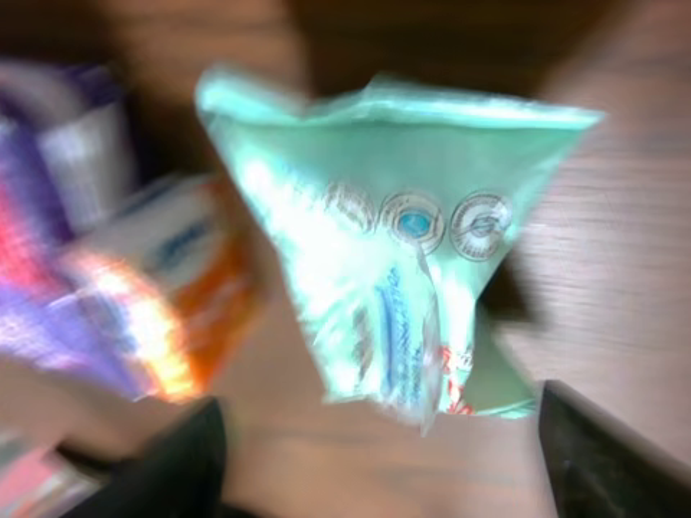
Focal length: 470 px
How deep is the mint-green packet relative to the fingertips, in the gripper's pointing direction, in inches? 1.0 in.
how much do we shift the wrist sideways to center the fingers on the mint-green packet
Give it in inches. 0.4 in right.
